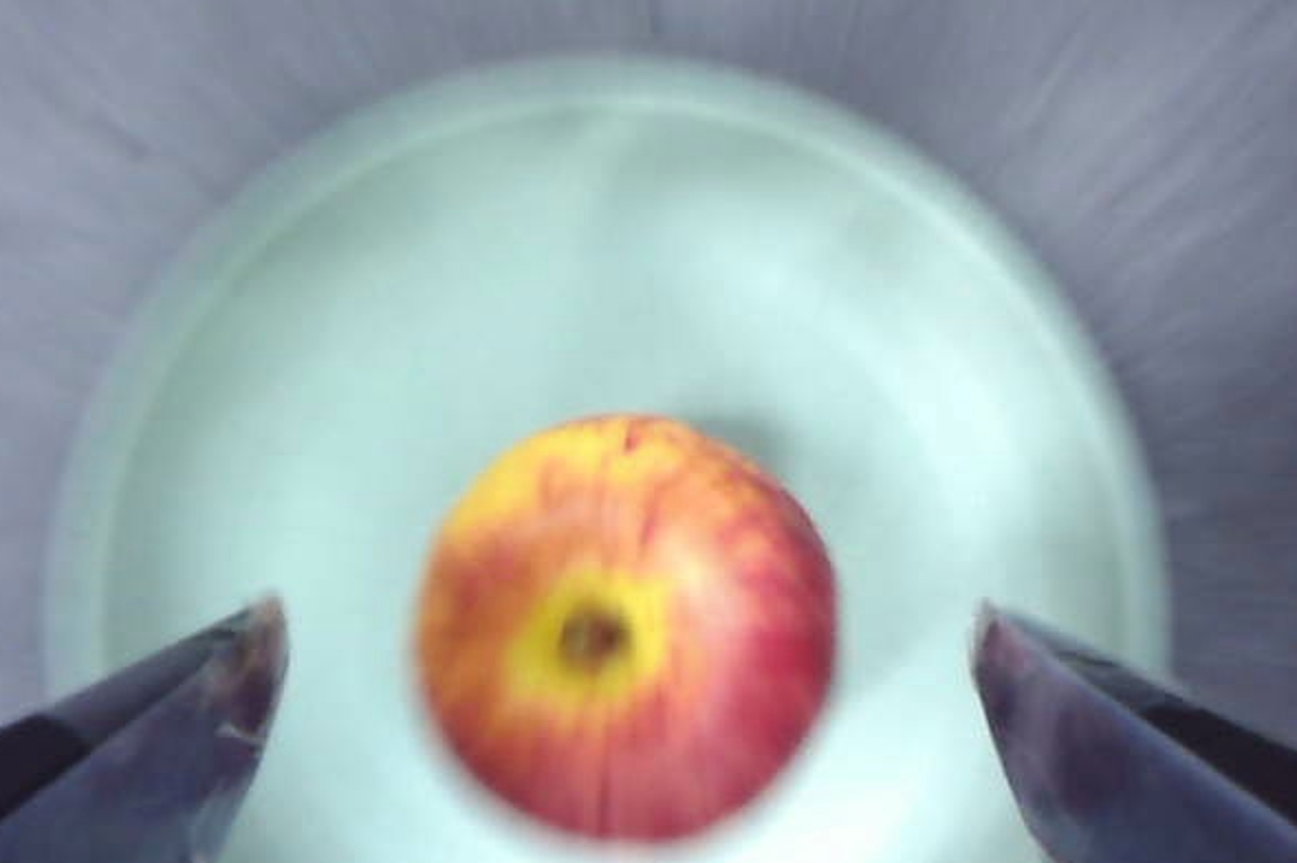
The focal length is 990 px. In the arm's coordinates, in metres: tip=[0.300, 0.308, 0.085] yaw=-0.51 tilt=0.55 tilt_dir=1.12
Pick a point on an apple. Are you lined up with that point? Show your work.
Apple: at (624, 626)
Spot straight below the gripper: (635, 626)
Offset right in the image ≈ -0.001 m
Offset up in the image ≈ 0.000 m
Image right, in the arm's axes = (cos(yaw), sin(yaw)) = (cos(-0.51), sin(-0.51)) = (0.873, -0.488)
Image up, in the arm's axes = (-sin(yaw), cos(yaw)) = (0.488, 0.873)
Move = offset right * image right + offset up * image up = -0.001 * (0.873, -0.488) + 0.000 * (0.488, 0.873) = (-0.001, 0.000) m
Goal = tip + move = (0.300, 0.308) + (-0.001, 0.000) = (0.299, 0.308) m
Length of the move = sqrt((-0.001)^2 + 0.000^2) = 0.001 m
Lined up (within 0.02 m)? 0.001 < 0.02, so yes
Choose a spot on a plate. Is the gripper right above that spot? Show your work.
Plate: at (950, 370)
Spot straight below the gripper: (635, 626)
Offset right in the image ≈ 0.060 m
Offset up in the image ≈ 0.048 m
Image right, in the arm's axes = (cos(yaw), sin(yaw)) = (cos(-0.51), sin(-0.51)) = (0.873, -0.488)
Image up, in the arm's axes = (-sin(yaw), cos(yaw)) = (0.488, 0.873)
Move = offset right * image right + offset up * image up = 0.060 * (0.873, -0.488) + 0.048 * (0.488, 0.873) = (0.076, 0.013) m
Goal = tip + move = (0.300, 0.308) + (0.076, 0.013) = (0.376, 0.321) m
Length of the move = sqrt(0.076^2 + 0.013^2) = 0.077 m
Lined up (within 0.02 m)? 0.077 >= 0.02, so no
